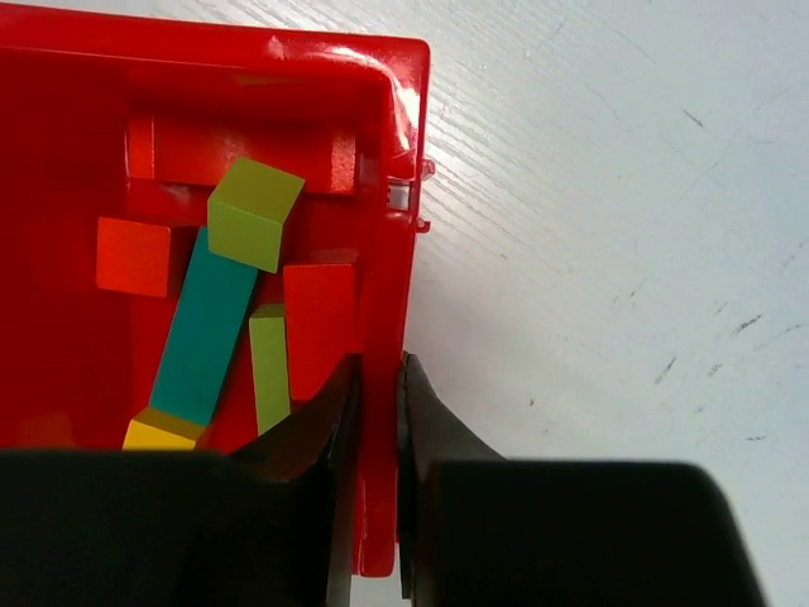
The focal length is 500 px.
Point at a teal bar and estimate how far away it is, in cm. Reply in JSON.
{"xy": [218, 287], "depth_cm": 17.6}
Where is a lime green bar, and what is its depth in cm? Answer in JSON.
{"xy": [268, 329], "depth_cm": 17.5}
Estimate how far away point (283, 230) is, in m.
0.164
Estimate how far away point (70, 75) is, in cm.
12.6
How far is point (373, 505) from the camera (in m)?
0.136
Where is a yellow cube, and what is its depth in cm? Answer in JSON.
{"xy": [156, 429], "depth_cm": 17.8}
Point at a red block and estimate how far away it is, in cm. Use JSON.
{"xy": [142, 259], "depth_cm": 16.9}
